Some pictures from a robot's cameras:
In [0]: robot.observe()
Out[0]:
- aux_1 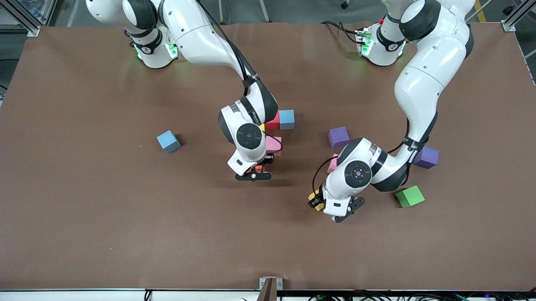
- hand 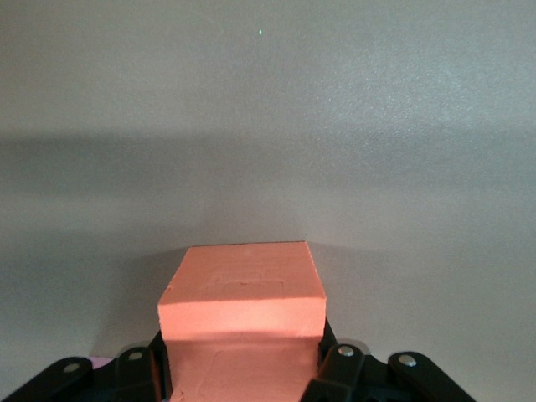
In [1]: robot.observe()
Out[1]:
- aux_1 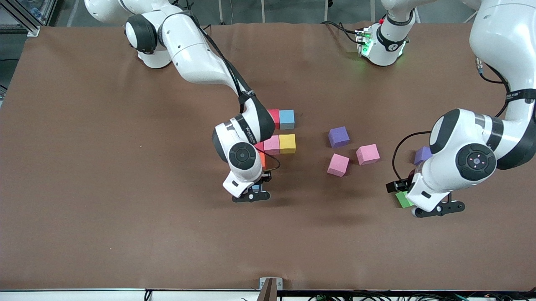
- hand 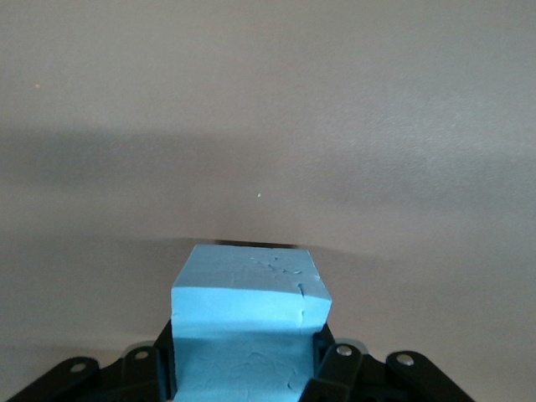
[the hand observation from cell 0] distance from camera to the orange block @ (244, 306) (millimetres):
117
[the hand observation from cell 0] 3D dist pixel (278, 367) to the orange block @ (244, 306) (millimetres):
30
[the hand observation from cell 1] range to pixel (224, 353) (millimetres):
121
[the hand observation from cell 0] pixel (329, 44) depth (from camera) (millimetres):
153
